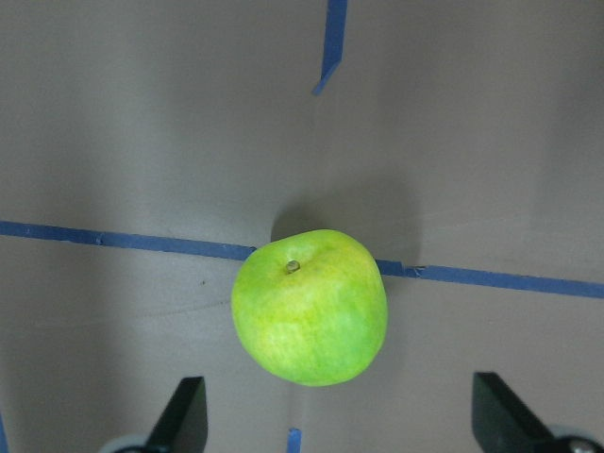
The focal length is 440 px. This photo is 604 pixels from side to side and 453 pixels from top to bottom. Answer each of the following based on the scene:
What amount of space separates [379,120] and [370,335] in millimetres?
114

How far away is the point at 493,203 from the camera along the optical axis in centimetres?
24.7

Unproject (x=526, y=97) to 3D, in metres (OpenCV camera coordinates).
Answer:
(0.113, -0.065, 0.226)

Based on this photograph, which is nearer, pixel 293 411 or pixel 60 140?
pixel 60 140

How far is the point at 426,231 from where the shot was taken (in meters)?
0.26

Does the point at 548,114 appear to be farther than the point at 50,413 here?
No

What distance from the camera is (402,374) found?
29.3cm

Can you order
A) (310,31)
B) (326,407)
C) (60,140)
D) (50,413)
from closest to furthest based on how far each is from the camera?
(310,31) < (60,140) < (326,407) < (50,413)

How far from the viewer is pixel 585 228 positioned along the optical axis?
247 mm

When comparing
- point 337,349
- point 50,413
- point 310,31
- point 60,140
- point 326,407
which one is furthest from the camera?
point 50,413

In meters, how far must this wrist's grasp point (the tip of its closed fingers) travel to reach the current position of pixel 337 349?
0.04

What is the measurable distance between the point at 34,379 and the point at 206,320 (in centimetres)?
15.1

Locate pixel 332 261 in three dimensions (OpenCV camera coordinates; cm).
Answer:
(1.2, 1.9, 21.1)

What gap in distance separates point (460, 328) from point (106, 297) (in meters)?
0.23

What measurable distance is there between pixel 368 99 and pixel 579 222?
0.455 ft

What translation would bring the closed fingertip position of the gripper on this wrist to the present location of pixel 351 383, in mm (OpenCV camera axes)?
(19, 50, 141)

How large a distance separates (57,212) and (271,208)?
5.41 inches

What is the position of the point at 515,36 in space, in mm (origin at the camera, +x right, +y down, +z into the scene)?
(104, -93, 216)

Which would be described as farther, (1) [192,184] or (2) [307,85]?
(1) [192,184]

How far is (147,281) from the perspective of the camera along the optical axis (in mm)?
286

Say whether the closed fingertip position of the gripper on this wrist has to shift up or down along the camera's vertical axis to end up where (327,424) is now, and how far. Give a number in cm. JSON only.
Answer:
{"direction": "down", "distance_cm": 8.5}

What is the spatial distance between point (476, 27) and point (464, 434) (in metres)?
0.26

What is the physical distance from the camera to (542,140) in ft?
0.76

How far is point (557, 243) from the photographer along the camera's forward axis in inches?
9.90

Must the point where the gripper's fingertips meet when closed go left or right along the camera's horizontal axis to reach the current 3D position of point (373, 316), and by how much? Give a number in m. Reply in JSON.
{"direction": "right", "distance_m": 0.021}

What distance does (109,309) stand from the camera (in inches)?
11.68

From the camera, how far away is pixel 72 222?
0.28 m
